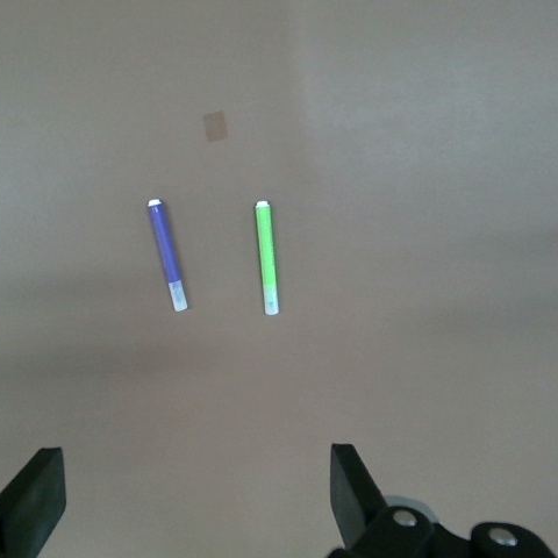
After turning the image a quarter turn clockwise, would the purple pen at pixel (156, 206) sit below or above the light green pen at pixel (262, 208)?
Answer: Above
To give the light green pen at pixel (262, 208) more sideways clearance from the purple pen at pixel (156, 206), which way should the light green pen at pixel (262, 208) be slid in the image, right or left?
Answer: Right
